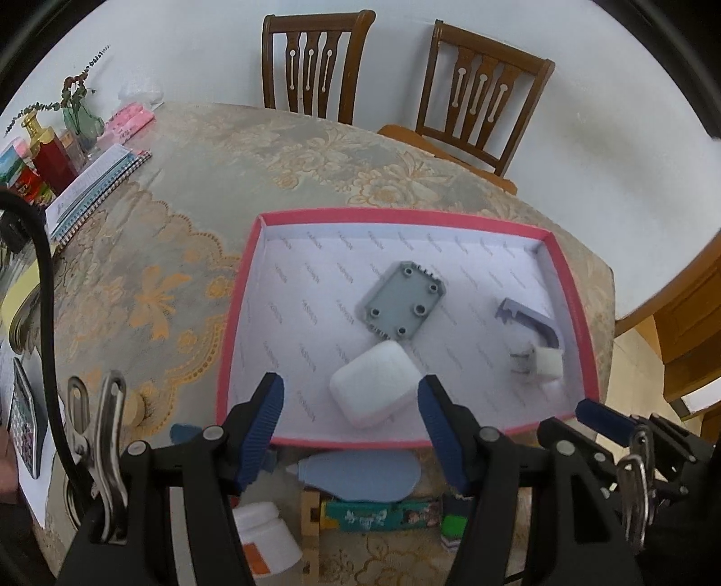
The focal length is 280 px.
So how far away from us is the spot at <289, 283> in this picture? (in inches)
Roughly 8.6 in
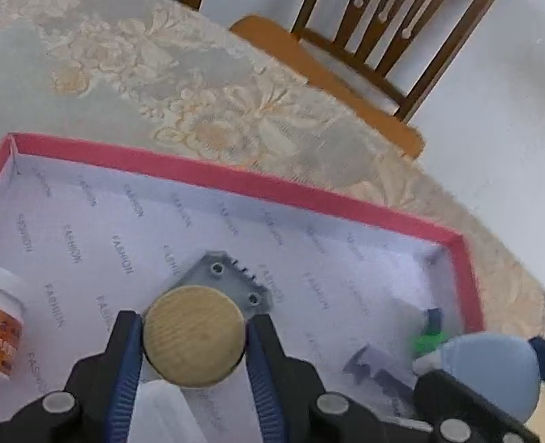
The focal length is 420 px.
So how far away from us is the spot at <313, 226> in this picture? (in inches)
Roughly 9.7 in
